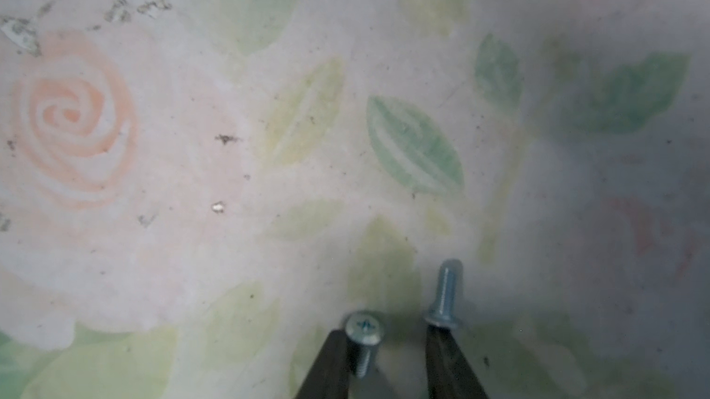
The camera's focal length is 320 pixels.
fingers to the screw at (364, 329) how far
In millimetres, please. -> 5
